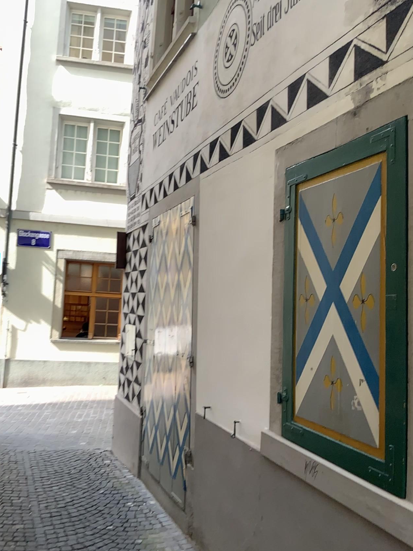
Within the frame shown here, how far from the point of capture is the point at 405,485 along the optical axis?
2030mm

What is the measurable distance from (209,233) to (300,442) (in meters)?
1.89

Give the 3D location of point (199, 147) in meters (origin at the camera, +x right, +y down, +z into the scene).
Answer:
(-0.06, -1.08, 4.41)

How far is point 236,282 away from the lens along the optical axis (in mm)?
3639

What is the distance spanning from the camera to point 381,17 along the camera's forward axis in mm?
2249

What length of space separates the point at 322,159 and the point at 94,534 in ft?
10.8

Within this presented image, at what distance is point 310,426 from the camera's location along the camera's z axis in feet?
8.81

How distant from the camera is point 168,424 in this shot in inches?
191

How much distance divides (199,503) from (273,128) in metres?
2.86

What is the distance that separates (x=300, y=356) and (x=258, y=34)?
6.95 ft

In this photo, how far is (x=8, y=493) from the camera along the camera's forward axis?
483 centimetres

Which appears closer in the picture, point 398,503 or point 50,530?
point 398,503

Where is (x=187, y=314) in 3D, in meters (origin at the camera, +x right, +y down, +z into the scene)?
(-0.16, 0.34, 4.57)

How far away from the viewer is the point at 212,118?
4172 millimetres

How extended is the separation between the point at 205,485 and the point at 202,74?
3.40 m

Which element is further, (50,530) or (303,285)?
(50,530)

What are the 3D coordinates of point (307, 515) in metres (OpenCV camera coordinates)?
(0.51, 1.21, 2.63)

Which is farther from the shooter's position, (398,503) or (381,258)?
(381,258)

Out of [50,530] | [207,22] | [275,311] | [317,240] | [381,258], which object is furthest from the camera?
[207,22]

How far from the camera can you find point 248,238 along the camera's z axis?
3.48 metres

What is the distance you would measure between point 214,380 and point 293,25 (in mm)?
2457

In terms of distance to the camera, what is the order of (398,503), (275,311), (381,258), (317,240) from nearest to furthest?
1. (398,503)
2. (381,258)
3. (317,240)
4. (275,311)

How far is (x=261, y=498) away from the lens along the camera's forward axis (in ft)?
10.2
